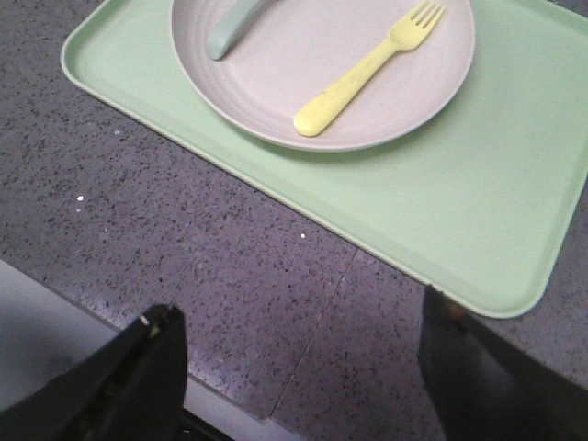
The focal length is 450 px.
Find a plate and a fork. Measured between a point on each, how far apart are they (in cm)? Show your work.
Plate: at (303, 43), depth ≈ 36.0 cm
Fork: at (413, 28), depth ≈ 36.4 cm
Offset in the image plane ≈ 8.9 cm
Depth offset = 36.4 - 36.0 = 0.4 cm
Total distance = sqrt(offset in the image plane^2 + depth offset^2) = sqrt(8.9^2 + 0.4^2) = 8.9 cm
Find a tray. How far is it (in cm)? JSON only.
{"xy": [462, 202], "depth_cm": 31.6}
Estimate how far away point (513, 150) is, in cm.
33.2
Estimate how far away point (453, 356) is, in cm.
8.7
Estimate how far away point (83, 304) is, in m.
0.286
